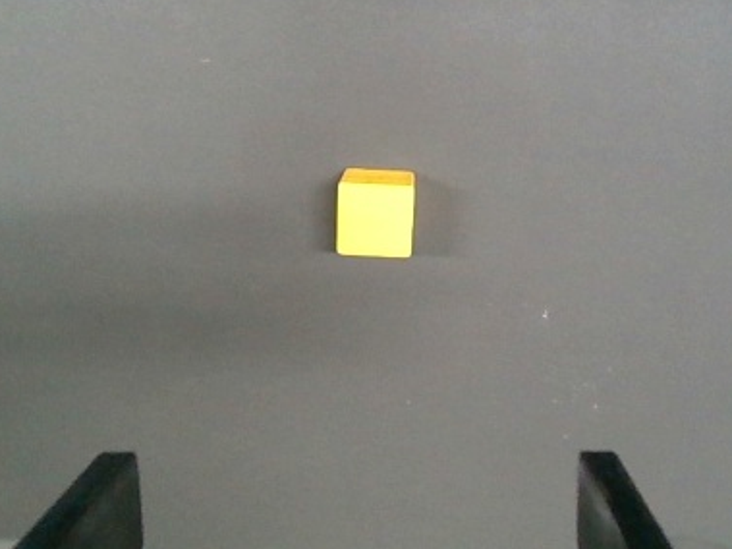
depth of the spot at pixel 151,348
0.595 m
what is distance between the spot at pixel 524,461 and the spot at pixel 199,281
0.294 m
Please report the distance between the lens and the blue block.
not in this picture
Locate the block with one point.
375,213
